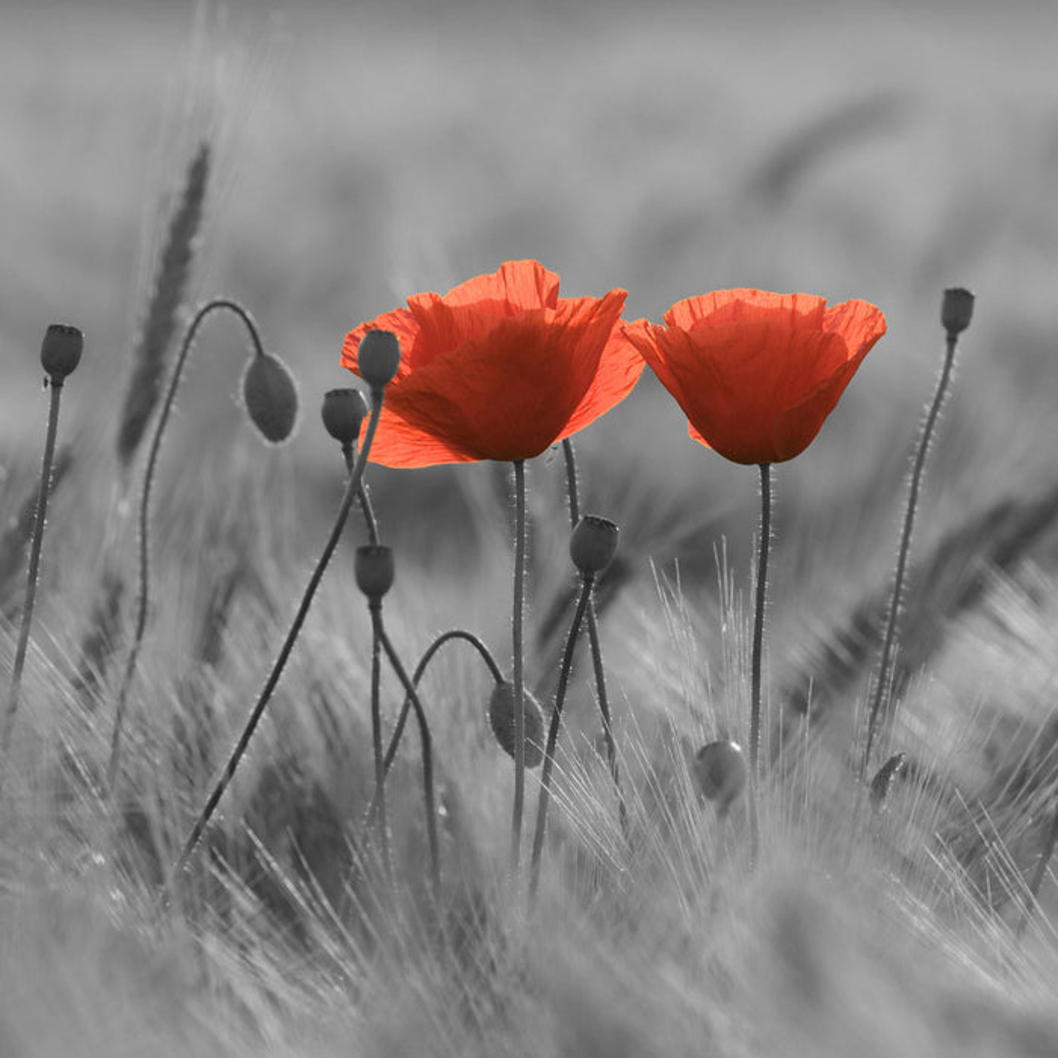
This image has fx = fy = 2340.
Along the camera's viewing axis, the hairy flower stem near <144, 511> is 0.513 metres out.
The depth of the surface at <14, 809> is 0.427 metres.
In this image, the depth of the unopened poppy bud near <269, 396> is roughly 0.509 metres.
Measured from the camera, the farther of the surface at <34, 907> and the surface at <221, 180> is the surface at <221, 180>.
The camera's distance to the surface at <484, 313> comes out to 0.460 metres.
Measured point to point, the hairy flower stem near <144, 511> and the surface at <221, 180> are 0.134 metres apart.
